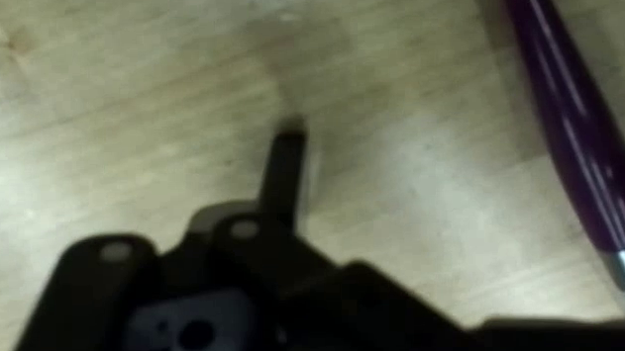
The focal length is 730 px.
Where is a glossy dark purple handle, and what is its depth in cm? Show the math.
Location: (572, 116)
Edge pixels: (535, 104), (594, 80)
Apparent size = √((594 - 535)² + (104 - 80)²) = 64 px
True size ≈ 1.2 cm
Depth = focal length × true size / apparent size = 730 × 1.2 / 64 = 13.7 cm
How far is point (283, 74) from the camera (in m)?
0.150
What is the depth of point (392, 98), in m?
0.152
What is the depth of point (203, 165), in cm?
15.8
